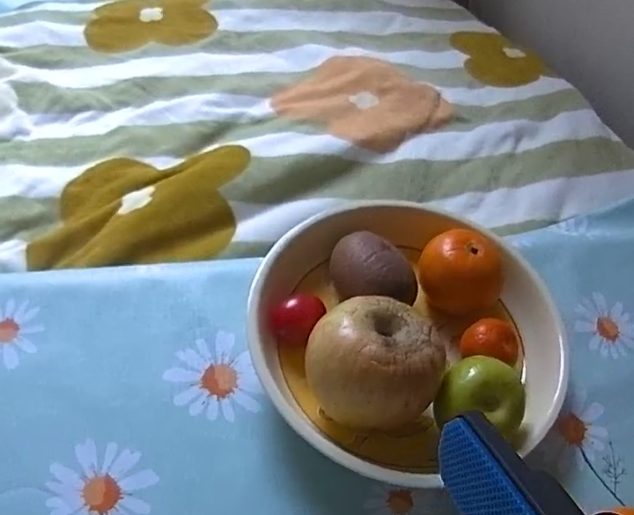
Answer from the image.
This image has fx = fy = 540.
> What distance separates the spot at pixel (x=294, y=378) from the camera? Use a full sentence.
The spot at pixel (x=294, y=378) appears at a camera distance of 30.6 cm.
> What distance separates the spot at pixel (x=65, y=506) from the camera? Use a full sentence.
The spot at pixel (x=65, y=506) lies at roughly 24.2 cm from the camera.
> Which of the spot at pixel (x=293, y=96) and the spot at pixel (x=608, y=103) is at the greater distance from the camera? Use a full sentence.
Checking the spot at pixel (x=293, y=96) against the spot at pixel (x=608, y=103), the farther from the camera turns out to be the spot at pixel (x=608, y=103).
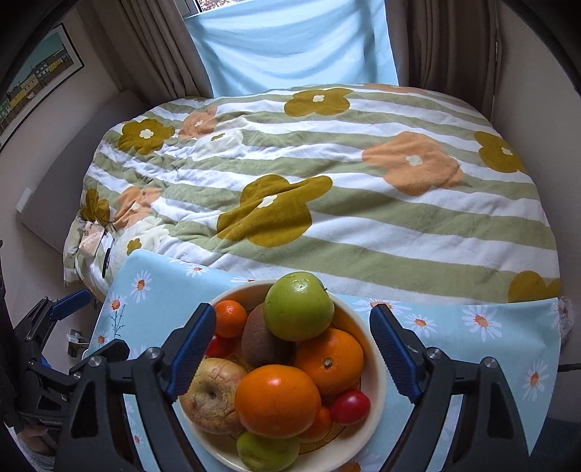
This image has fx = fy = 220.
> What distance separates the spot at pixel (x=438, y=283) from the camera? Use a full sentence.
The spot at pixel (x=438, y=283) appears at a camera distance of 35.7 cm.
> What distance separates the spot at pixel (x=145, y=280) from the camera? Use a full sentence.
The spot at pixel (x=145, y=280) lies at roughly 29.5 cm from the camera.
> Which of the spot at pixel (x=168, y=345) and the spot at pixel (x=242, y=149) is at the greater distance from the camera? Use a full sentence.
Checking the spot at pixel (x=168, y=345) against the spot at pixel (x=242, y=149), the farther from the camera turns out to be the spot at pixel (x=242, y=149).
